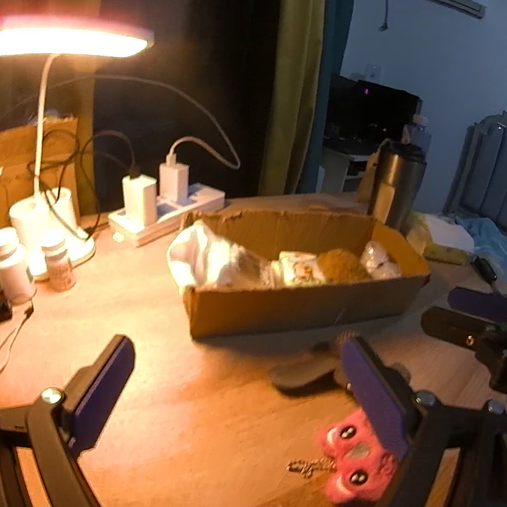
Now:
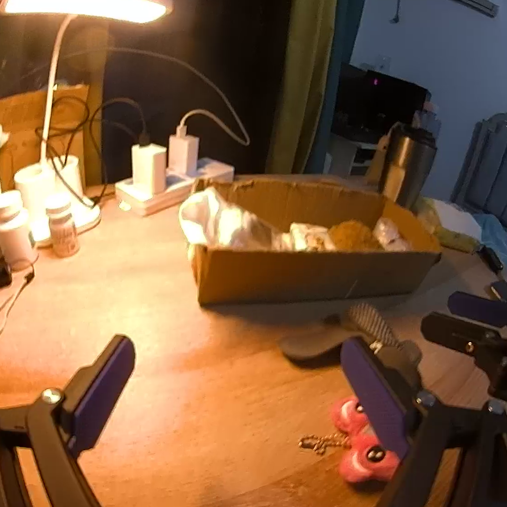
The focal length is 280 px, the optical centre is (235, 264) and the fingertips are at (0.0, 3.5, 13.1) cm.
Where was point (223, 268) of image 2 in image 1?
[212, 305]
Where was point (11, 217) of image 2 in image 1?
[8, 254]
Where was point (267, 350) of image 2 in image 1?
[256, 380]
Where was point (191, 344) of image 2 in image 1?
[183, 377]
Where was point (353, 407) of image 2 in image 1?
[338, 434]
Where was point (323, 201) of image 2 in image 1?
[311, 227]
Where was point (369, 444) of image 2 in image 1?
[353, 468]
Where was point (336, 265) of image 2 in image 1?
[322, 296]
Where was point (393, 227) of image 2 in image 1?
[381, 250]
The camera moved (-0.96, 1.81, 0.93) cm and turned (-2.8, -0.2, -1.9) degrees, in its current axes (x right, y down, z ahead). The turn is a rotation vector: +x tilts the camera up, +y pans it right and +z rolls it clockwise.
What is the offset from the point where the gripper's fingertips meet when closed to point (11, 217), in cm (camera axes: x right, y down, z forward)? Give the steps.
Same point in image 1: (8, 254)
Lens distortion: too large to triangulate
Depth by eye ≈ 20.4 cm
Right of the camera ≈ -21.8 cm
Down from the camera ≈ -4.6 cm
Offset = (right, down, depth) - fingertips = (-21.8, -4.6, 20.4) - (0.0, 3.5, 13.1) = (-21.8, -8.1, 7.3) cm
Between the fingers? no
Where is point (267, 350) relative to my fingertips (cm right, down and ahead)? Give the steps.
Same point in image 1: (256, 380)
Lens distortion: too large to triangulate
Depth by eye ≈ 21.2 cm
Right of the camera ≈ 2.5 cm
Down from the camera ≈ 6.7 cm
Offset = (right, down, depth) - fingertips = (2.5, 6.7, 21.2) - (0.0, 3.5, 13.1) = (2.5, 3.2, 8.1) cm
Between the fingers? no
